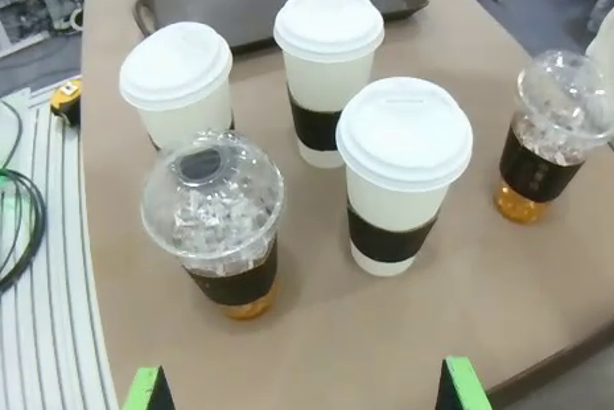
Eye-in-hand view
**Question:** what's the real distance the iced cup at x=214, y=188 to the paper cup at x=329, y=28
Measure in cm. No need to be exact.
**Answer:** 17cm

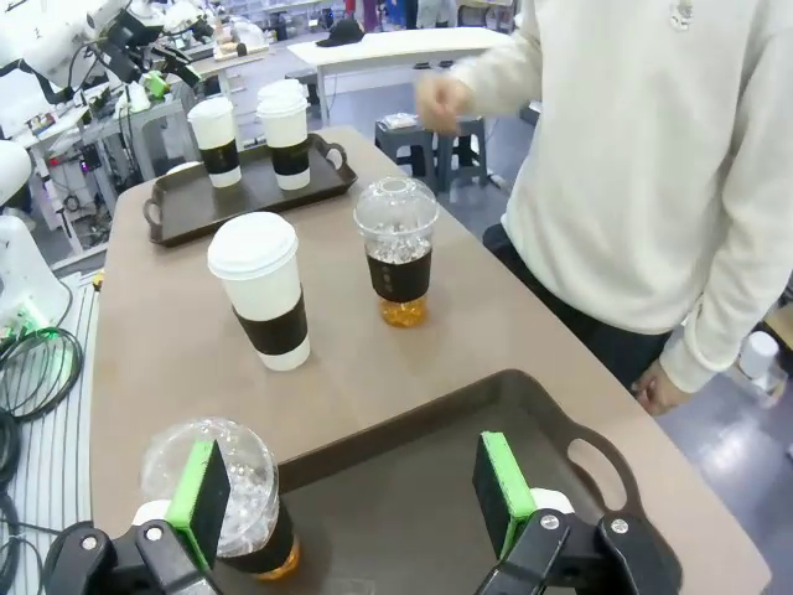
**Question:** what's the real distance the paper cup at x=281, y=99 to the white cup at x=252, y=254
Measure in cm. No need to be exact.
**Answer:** 46cm

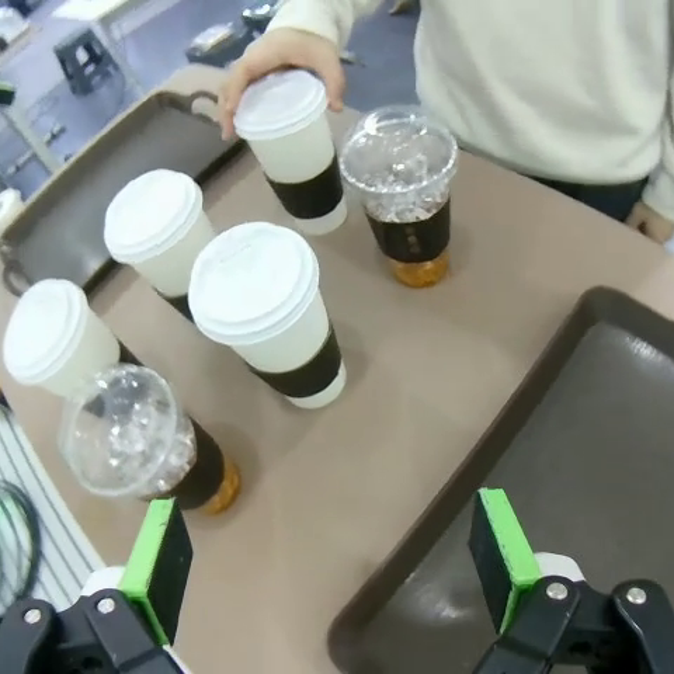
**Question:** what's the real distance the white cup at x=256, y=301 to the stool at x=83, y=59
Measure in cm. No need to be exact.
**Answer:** 390cm

